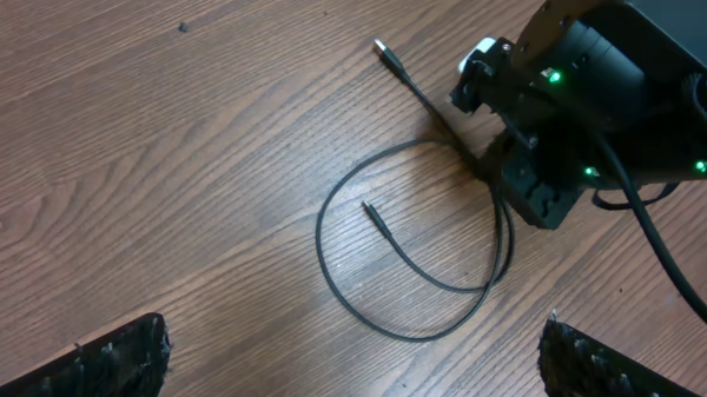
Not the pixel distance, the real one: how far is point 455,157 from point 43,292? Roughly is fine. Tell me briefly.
The distance separating point 455,157 and point 43,292 is roughly 381 millimeters.
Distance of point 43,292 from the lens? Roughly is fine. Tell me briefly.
From the lens, point 43,292 is about 318 millimeters away.
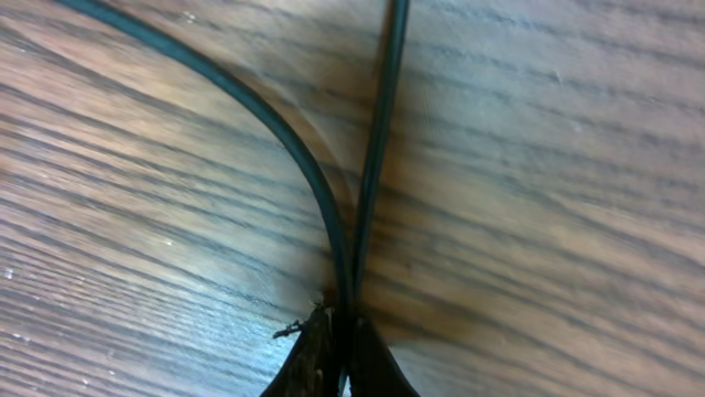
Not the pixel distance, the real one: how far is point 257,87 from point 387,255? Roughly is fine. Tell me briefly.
The distance separating point 257,87 and point 387,255 is roughly 53 millimeters.
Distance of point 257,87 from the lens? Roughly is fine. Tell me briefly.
From the lens, point 257,87 is about 85 millimeters away.
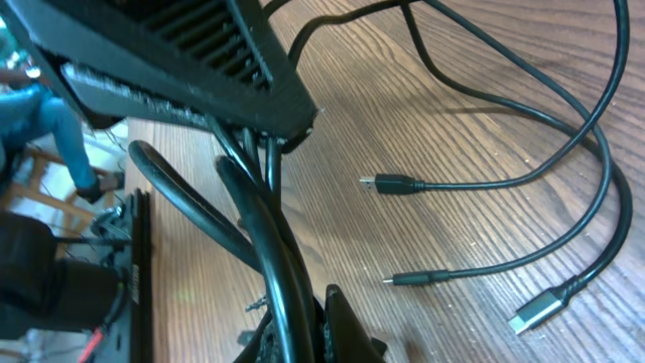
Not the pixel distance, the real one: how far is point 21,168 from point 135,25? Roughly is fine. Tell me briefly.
The distance separating point 21,168 and point 135,25 is roughly 2059 millimeters.
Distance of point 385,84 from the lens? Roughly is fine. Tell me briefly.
From the lens, point 385,84 is about 309 millimeters away.
